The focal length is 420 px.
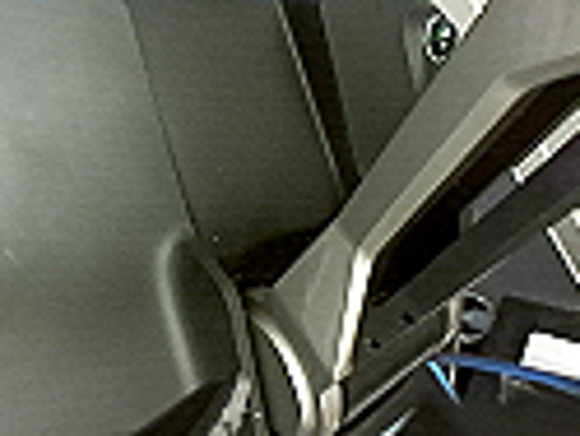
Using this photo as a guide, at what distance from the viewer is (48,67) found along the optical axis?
0.27m

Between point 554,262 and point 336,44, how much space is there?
1.66 metres

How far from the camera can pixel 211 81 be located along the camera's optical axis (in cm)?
38.5

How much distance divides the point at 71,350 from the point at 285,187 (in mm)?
232

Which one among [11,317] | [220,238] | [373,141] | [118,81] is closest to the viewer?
[11,317]

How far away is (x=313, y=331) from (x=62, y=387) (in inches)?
6.57

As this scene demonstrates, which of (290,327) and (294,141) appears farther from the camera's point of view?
(294,141)

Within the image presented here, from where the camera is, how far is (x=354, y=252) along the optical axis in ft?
0.76

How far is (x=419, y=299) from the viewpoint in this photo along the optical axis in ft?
0.74

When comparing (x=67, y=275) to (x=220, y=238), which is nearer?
(x=67, y=275)

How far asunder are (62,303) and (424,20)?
0.48 metres

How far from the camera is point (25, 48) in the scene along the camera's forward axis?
26.6 cm

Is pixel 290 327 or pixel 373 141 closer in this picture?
pixel 290 327

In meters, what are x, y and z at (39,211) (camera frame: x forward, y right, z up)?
(0.266, -0.160, 0.004)

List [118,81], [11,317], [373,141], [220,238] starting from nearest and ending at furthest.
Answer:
1. [11,317]
2. [118,81]
3. [220,238]
4. [373,141]

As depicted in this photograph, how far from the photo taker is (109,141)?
0.29 metres

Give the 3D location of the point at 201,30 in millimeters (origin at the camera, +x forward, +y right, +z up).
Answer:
(386, -81, 173)

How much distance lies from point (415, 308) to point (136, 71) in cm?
25.3

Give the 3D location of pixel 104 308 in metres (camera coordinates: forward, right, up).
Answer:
(0.284, -0.127, -0.062)

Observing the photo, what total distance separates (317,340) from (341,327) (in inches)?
0.92

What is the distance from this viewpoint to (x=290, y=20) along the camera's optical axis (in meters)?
0.44

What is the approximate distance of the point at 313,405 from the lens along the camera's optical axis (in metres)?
0.28

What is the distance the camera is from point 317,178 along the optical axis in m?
0.44
